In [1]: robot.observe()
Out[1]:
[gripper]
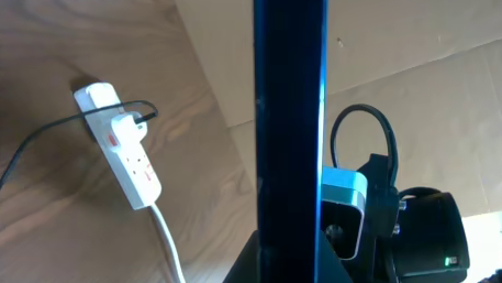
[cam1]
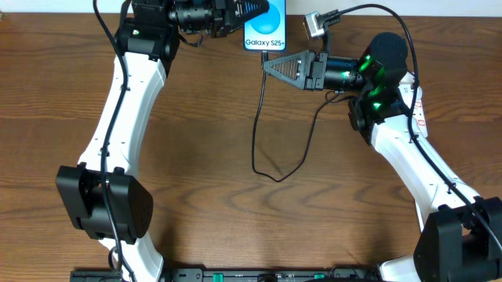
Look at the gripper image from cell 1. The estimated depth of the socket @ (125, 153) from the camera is 58.1 centimeters.
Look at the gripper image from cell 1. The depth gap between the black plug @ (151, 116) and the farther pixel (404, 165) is 26.1 centimeters.
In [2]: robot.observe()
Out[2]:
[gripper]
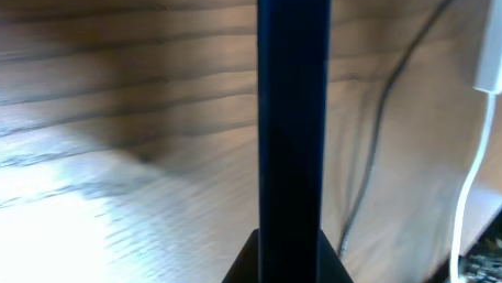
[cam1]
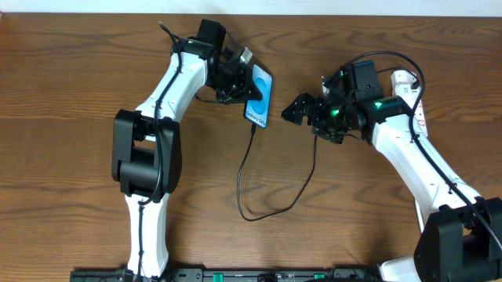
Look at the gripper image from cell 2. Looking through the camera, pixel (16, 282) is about 14.5 centimeters away.
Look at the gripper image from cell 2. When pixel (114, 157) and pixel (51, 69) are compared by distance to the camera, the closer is pixel (51, 69).
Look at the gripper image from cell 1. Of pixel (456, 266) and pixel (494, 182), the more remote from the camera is pixel (494, 182).
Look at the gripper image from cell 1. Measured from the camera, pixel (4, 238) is 42.2 centimeters away.
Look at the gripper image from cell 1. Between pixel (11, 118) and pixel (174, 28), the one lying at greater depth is pixel (174, 28).
